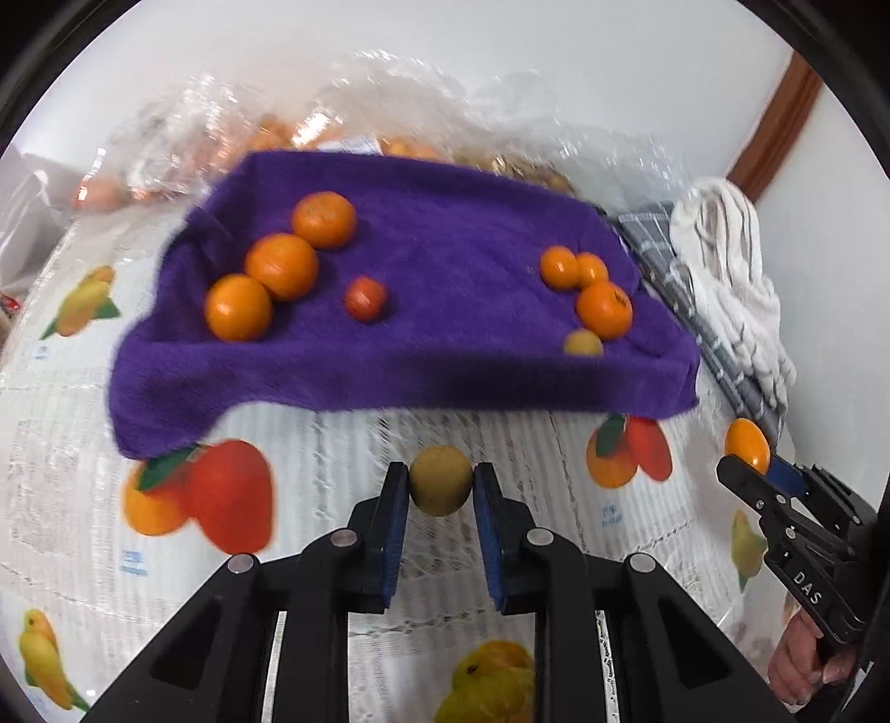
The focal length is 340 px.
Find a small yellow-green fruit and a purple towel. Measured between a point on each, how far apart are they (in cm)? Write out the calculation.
Small yellow-green fruit: pixel (440, 480), depth ≈ 11.3 cm
Purple towel: pixel (474, 330), depth ≈ 20.0 cm
Difference across the image ≈ 6.8 cm
Depth difference = 20.0 − 11.3 = 8.7 cm
Distance = √(difference across the image² + depth difference²) = √(6.8² + 8.7²) = 11.0 cm
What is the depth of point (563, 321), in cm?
22.7
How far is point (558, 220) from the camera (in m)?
0.293
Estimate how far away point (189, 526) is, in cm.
10.9
